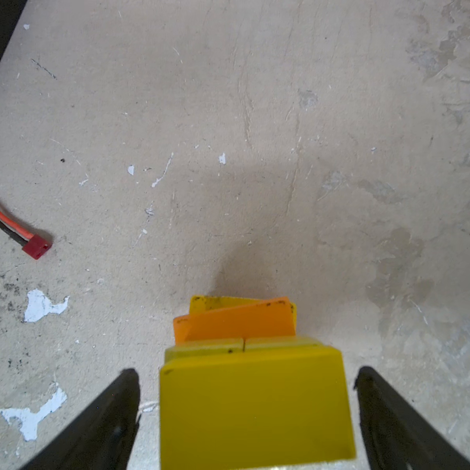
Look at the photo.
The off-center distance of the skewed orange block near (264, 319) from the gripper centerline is 1.0 cm to the right.
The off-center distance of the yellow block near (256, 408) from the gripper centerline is 0.4 cm to the right.
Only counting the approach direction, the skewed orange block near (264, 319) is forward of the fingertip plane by 3.5 cm.
